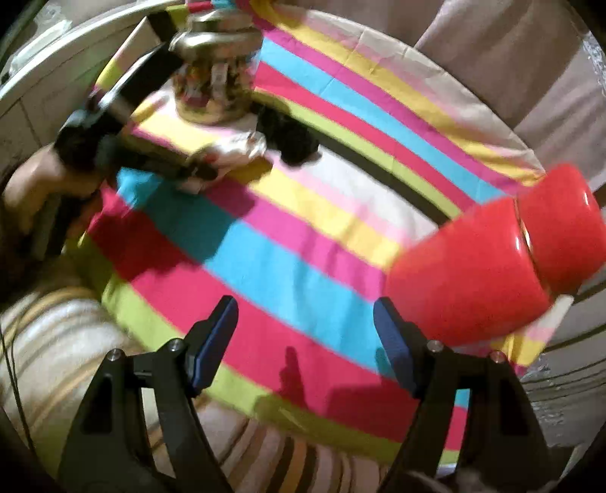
farther from viewpoint the surface at (x=423, y=111) vs the surface at (x=344, y=385) - the surface at (x=423, y=111)
farther object (the surface at (x=217, y=200) | the surface at (x=129, y=100)) - the surface at (x=217, y=200)
Euclidean distance the surface at (x=379, y=175) to the surface at (x=129, y=100) - 32.7 cm
estimated 3D distance, the surface at (x=140, y=210) to the surface at (x=344, y=385) - 28.3 cm
the surface at (x=140, y=210) observed depth - 21.4 cm
